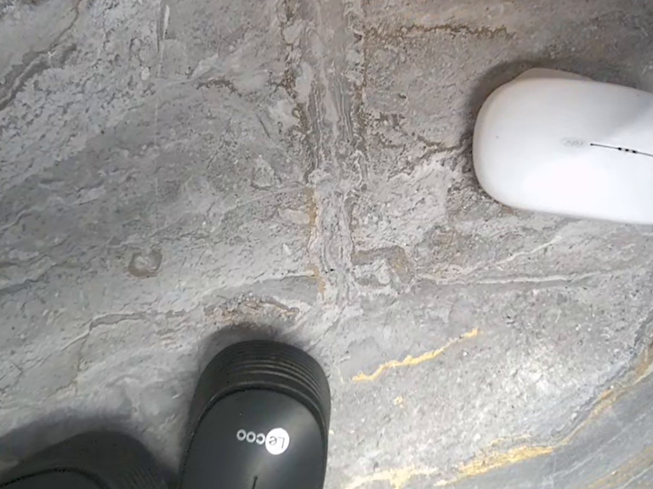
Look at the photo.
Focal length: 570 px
### How far back from the lens is the point at (43,237)? A rough figure will do. Don't use digits.
Two hundred forty millimetres.

### Need depth of the point at (145,226) from the camera. A rough figure will do. Don't use digits.
Two hundred forty-six millimetres.

### How far from the camera would you say the point at (4,285) is? A rough figure will do. Don't use digits.
Two hundred thirty-seven millimetres.

### What depth does the camera see the point at (354,261) at? A rough figure will do. Don't use digits.
Two hundred sixty-one millimetres.

